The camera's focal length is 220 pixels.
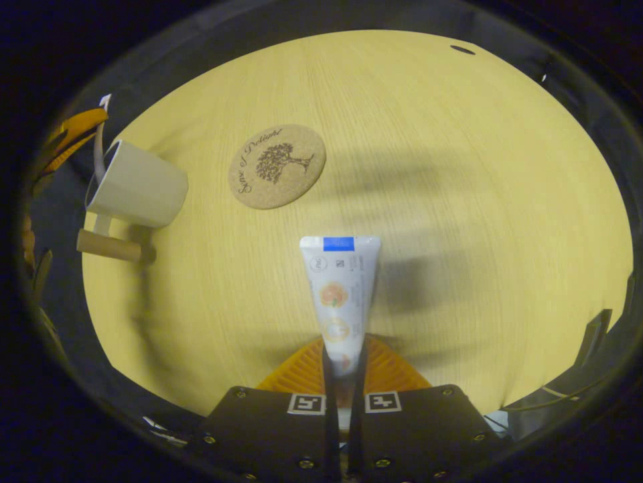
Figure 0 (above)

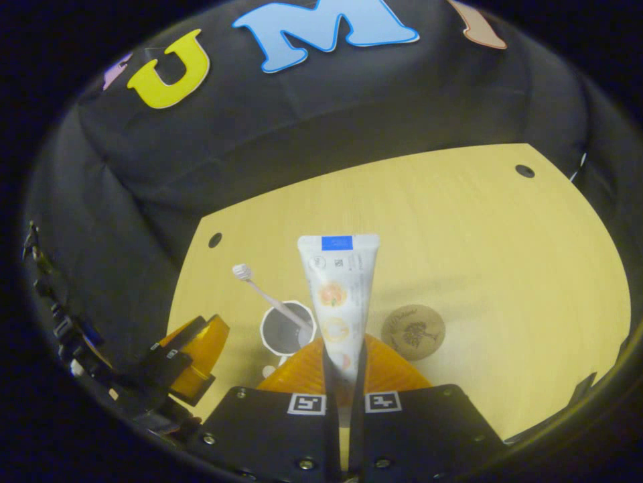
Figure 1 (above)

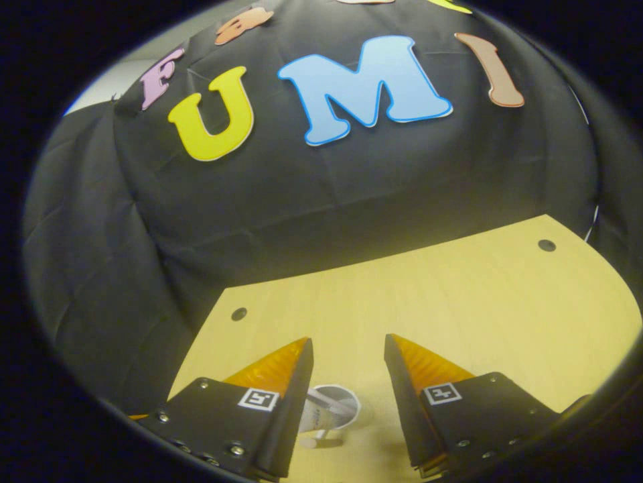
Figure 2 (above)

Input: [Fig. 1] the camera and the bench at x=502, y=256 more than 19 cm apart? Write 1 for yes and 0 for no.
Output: 1
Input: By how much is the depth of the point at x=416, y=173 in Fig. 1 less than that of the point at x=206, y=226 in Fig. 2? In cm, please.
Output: 25.6 cm
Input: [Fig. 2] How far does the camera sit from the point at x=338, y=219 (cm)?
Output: 60.4 cm
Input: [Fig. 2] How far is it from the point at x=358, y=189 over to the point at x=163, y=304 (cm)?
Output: 102.6 cm
